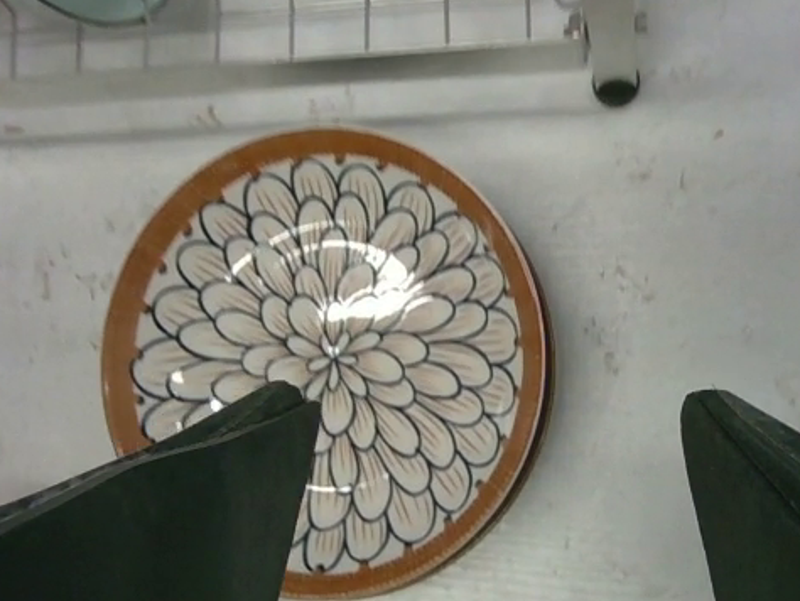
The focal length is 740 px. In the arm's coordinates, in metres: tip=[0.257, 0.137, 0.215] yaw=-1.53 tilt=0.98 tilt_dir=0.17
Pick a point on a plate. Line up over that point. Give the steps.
Plate: pixel (328, 274)
Where the gripper would land: (577, 384)
Offset right in the picture ~ -0.115 m
Offset up in the picture ~ 0.052 m
Picture right, in the arm's axes = (cos(yaw), sin(yaw)) = (cos(-1.53), sin(-1.53)) = (0.041, -0.999)
Picture up, in the arm's axes = (-sin(yaw), cos(yaw)) = (0.999, 0.041)
Move = offset right * picture right + offset up * picture up = -0.115 * (0.041, -0.999) + 0.052 * (0.999, 0.041) = (0.047, 0.117) m
New position = tip + move = (0.257, 0.137) + (0.047, 0.117) = (0.304, 0.254) m
Length of the move = sqrt(0.047**2 + 0.117**2) = 0.126 m
Lined up before the move (within 0.02 m)? 0.126 >= 0.02, so no
